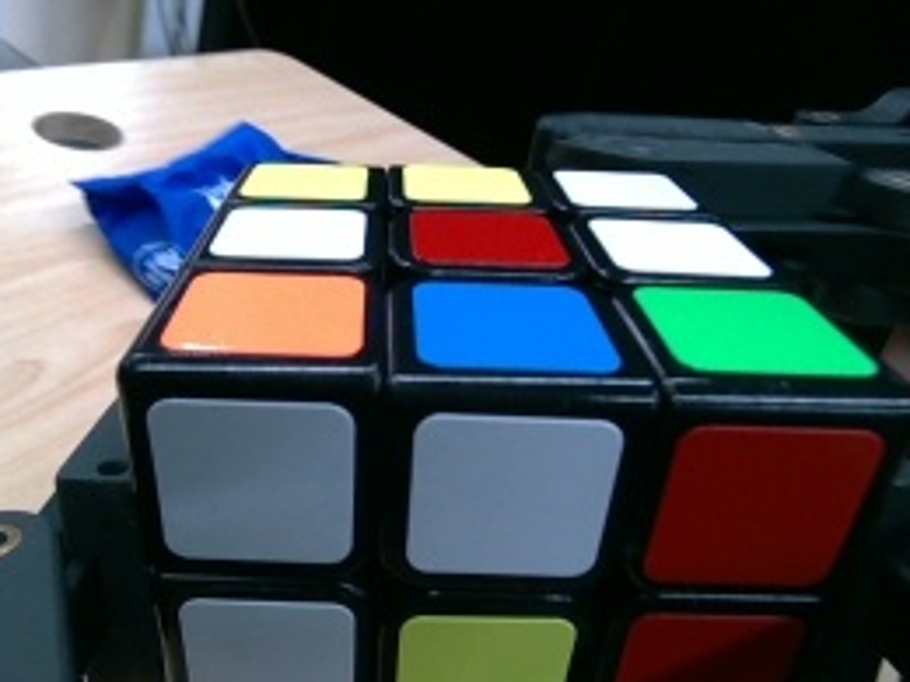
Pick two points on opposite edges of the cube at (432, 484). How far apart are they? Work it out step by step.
Physical size: about 6.3 cm
Edges: (138, 484), (883, 484)
Size in pixels = 883 - 138 = 745 px
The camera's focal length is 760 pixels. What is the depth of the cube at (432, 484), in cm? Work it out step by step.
Depth = focal length * physical size / size in pixels = 760 * 6.3 / 745 = 6.4 cm
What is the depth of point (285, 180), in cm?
9.6
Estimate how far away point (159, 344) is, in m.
0.063
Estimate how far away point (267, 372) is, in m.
0.061
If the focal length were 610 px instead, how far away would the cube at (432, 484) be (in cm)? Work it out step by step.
Depth = focal length * physical size / size in pixels = 610 * 6.3 / 745 = 5.2 cm
